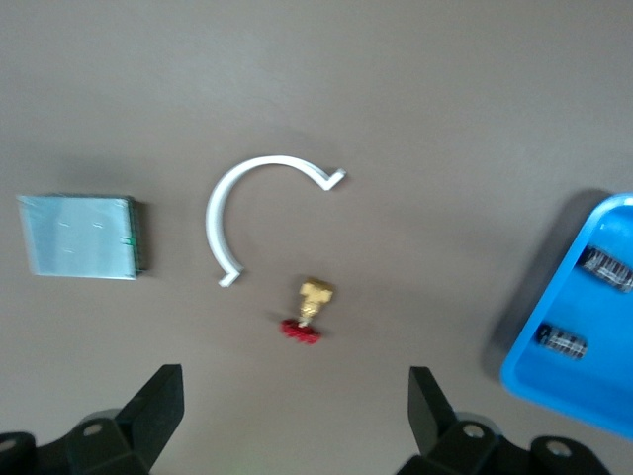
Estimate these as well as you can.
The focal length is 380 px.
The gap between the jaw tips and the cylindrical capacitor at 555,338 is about 0.41 meters.
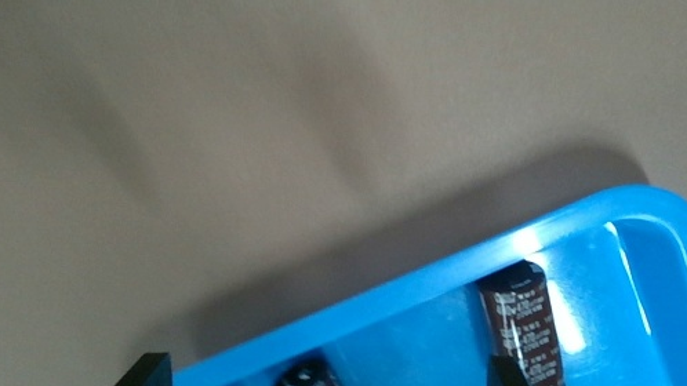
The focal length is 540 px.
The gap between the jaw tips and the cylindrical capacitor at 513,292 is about 0.09 meters.
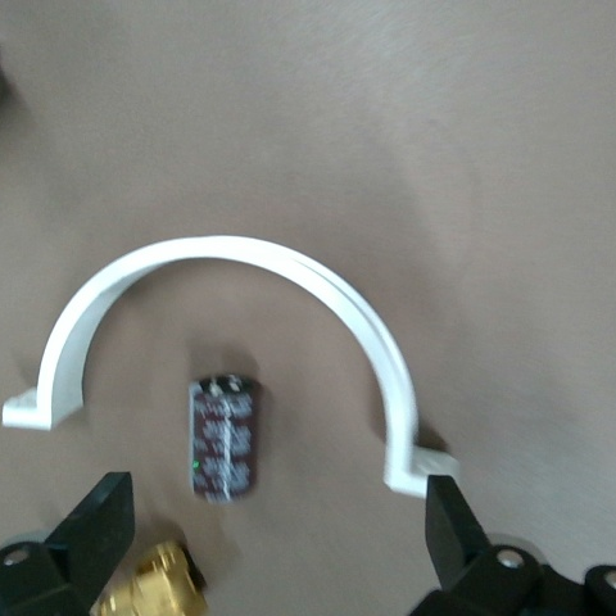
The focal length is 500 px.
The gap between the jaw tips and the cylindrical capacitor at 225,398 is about 0.05 meters.
